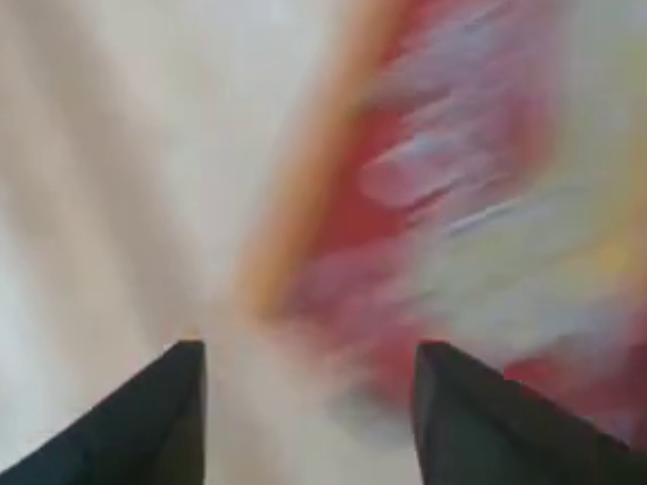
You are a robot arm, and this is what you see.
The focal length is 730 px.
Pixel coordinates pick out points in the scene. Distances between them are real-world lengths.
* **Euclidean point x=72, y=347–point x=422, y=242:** 18.3 cm
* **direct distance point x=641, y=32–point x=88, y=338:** 23.8 cm
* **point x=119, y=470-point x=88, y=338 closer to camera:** Point x=119, y=470
